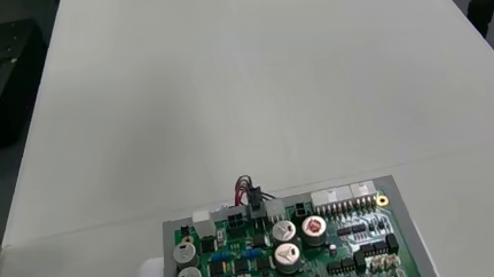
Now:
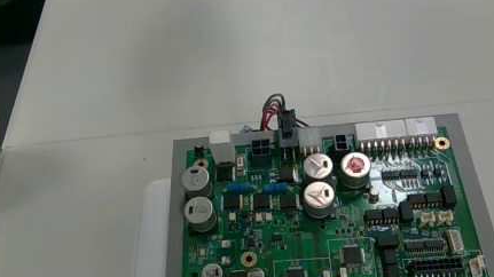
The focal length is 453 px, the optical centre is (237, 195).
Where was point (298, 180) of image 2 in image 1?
[270, 244]
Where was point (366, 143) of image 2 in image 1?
[321, 207]
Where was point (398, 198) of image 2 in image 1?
[352, 249]
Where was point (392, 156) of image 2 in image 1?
[344, 215]
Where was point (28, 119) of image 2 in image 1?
[25, 218]
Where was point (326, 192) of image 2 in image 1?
[292, 251]
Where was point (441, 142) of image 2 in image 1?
[382, 200]
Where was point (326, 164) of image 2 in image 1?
[290, 228]
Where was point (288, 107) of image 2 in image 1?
[254, 185]
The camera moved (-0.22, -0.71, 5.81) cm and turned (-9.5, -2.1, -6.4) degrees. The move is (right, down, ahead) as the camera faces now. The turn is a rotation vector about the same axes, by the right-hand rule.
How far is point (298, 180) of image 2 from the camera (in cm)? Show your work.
In image 1: (270, 244)
Lens distortion: small
Without the rotation = (270, 244) rotated by (9.5, 2.1, 6.4) degrees = (285, 173)
Disparity in x = 285 − 298 = -13 px
Pixels from centre = 285 − 237 = 48 px
Depth = (focal length × move right − pixels from centre × move ahead) ÷ disparity = (453 × (-0.22) − 48 × 5.81) ÷ (-13) = (-99.66 − 278.88) ÷ (-13) = -378.54 ÷ (-13) = 29.1 cm
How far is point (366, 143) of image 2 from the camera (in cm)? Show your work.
In image 1: (321, 207)
Lens distortion: small
Without the rotation = (321, 207) rotated by (9.5, 2.1, 6.4) degrees = (341, 142)
Disparity in x = 341 − 366 = -25 px
Pixels from centre = 341 − 237 = 104 px
Depth = (focal length × move right − pixels from centre × move ahead) ÷ disparity = (453 × (-0.22) − 104 × 5.81) ÷ (-25) = (-99.66 − 604.24) ÷ (-25) = -703.9 ÷ (-25) = 28.2 cm
